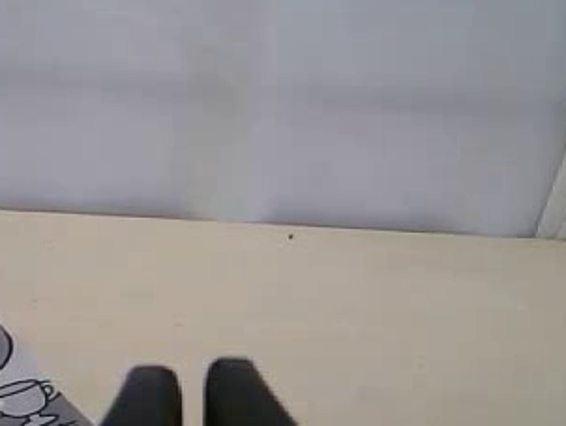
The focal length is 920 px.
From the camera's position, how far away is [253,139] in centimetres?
71.9

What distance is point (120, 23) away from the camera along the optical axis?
2.182ft

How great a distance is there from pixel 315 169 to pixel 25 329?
11.10 inches

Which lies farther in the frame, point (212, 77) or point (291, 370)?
point (212, 77)

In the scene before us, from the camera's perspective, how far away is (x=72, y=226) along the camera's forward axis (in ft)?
2.284

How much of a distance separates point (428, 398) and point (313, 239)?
211 mm

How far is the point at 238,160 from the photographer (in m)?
0.724

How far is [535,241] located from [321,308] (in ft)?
0.781

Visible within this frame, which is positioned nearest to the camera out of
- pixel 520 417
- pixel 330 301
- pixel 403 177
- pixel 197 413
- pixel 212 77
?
pixel 197 413

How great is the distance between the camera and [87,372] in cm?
51.7

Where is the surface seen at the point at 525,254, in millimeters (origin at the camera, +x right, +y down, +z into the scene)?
(186, 32, 756)

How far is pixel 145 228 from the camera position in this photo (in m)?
0.710

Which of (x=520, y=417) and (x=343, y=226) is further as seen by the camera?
(x=343, y=226)

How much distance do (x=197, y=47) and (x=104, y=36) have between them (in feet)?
0.229

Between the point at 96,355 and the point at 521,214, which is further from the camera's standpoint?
the point at 521,214

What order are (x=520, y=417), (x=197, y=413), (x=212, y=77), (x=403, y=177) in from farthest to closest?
(x=403, y=177) > (x=212, y=77) > (x=520, y=417) > (x=197, y=413)

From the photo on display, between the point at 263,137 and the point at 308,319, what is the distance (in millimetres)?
171

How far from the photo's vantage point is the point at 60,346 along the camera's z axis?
1.763ft

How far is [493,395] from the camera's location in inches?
21.97

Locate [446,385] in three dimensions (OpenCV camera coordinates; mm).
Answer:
(94, 101, 559)

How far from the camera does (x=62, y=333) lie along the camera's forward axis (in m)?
0.551

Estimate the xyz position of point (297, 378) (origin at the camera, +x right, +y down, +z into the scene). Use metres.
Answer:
(0.008, 0.096, 0.543)
